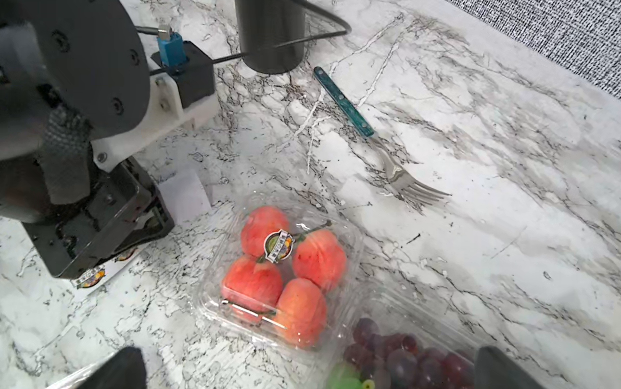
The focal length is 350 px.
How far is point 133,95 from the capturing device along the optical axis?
0.495 feet

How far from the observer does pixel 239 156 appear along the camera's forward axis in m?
0.360

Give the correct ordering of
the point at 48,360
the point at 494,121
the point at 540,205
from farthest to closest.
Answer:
the point at 494,121 > the point at 540,205 > the point at 48,360

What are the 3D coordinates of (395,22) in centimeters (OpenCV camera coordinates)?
(12.7, -24.0, 50.5)

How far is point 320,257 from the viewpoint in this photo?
265mm

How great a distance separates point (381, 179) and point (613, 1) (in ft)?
1.248

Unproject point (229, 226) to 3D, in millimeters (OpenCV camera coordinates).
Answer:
(-74, 26, 318)

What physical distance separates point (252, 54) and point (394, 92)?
0.179 m

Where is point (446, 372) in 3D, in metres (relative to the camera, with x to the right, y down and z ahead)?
(0.079, 0.095, 0.209)

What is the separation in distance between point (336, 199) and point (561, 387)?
219 mm

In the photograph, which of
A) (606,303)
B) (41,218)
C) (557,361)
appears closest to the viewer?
(41,218)

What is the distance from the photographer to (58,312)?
0.272 meters

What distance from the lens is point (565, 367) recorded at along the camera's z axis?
0.901ft

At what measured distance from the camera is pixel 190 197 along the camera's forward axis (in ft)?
1.090

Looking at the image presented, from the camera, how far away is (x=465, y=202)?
13.66 inches

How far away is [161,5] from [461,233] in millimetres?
488

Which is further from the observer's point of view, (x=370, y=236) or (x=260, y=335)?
(x=370, y=236)

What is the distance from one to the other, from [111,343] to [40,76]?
0.214 m

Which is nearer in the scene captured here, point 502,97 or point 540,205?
point 540,205

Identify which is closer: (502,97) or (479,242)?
(479,242)

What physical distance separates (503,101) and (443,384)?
345 millimetres

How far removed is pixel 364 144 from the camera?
379 mm

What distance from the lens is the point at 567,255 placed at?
32.3 centimetres
